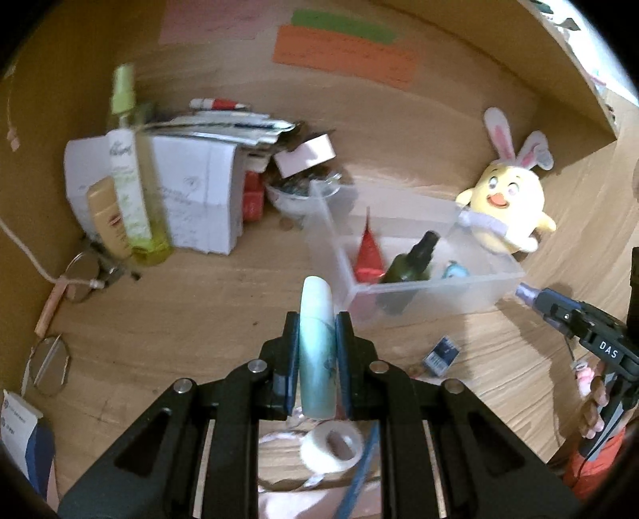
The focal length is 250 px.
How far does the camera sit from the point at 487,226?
1.125 feet

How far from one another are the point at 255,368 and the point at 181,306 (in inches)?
7.02

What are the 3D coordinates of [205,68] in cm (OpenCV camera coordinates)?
(-16.0, -26.7, 24.0)

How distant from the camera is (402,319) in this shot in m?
0.23

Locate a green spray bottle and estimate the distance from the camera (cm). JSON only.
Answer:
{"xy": [132, 176], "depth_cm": 16.9}

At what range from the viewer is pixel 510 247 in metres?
0.33

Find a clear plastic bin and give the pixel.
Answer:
(439, 284)

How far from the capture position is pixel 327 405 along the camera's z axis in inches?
3.57

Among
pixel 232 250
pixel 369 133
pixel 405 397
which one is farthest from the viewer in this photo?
pixel 369 133

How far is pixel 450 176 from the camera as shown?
0.42 metres

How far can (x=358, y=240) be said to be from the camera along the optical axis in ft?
1.12

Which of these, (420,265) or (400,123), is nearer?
(420,265)

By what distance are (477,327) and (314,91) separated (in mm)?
392

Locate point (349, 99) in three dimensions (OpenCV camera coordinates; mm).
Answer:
(45, -237, 310)

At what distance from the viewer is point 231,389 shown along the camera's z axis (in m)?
0.07

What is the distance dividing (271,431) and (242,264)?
0.18 m

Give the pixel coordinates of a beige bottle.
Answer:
[106, 216]

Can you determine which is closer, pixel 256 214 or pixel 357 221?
pixel 256 214

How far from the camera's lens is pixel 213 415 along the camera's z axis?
0.06 metres

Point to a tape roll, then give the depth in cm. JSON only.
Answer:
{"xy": [334, 445], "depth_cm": 13.2}

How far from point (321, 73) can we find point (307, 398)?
0.37 m

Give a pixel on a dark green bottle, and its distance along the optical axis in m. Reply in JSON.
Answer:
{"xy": [411, 264], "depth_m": 0.220}

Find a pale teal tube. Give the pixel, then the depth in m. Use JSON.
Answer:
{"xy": [318, 347], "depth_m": 0.102}
